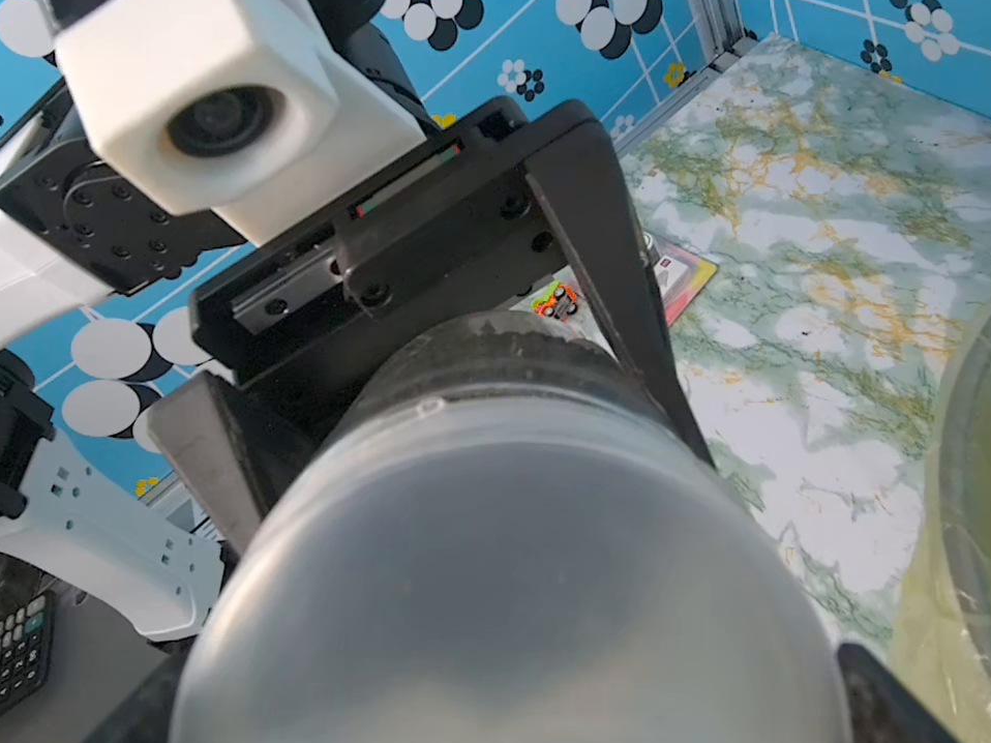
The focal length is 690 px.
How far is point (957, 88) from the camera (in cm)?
63.0
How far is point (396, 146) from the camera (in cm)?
17.2
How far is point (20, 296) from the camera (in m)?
0.268
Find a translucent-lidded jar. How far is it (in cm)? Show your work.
Location: (543, 550)
Edge pixels: (210, 621), (819, 621)
Apparent size = 819 - 210 = 609 px
Physical size ≈ 7.0 cm
Depth = focal length · physical size / apparent size = 690 · 7.0 / 609 = 7.9 cm
